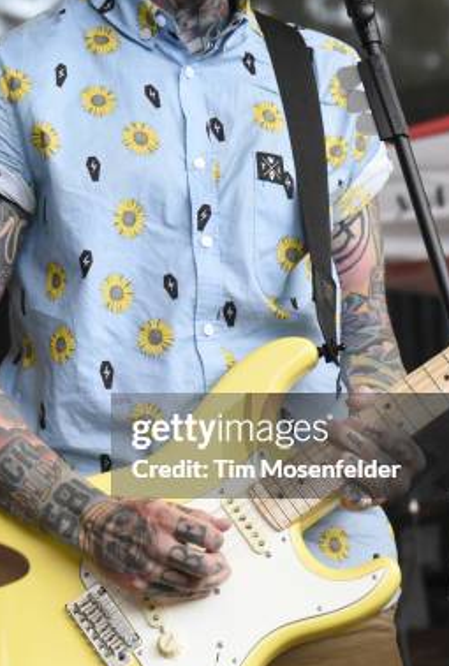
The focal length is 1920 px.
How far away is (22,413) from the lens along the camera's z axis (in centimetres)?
262

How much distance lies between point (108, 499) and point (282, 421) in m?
0.26

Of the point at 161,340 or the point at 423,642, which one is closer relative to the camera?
the point at 161,340

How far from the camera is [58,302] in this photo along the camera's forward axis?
2.60 m

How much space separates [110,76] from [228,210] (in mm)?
266

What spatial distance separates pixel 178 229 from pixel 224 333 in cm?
16

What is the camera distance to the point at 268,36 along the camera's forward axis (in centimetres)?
283

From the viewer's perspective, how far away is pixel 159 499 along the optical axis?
245 centimetres

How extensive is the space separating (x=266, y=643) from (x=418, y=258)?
295cm

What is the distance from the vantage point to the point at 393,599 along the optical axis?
2569 mm

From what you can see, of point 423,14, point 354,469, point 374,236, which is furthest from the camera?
point 423,14

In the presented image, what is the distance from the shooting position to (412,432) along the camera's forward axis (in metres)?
2.27

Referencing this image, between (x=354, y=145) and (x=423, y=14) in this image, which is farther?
(x=423, y=14)

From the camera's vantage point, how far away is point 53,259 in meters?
2.63

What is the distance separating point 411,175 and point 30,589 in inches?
29.3

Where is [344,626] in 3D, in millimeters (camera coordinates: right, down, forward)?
(153, 375, 2477)

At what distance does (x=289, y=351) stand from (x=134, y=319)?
0.22m

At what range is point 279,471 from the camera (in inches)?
95.7

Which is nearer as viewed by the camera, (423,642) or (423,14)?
(423,642)

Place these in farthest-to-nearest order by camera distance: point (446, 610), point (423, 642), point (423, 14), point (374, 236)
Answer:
point (423, 14), point (446, 610), point (423, 642), point (374, 236)

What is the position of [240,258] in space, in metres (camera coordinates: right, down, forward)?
(0.02, -0.10, 2.63)

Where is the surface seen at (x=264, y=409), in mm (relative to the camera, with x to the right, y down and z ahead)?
(52, 98, 2467)

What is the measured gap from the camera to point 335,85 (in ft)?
9.22
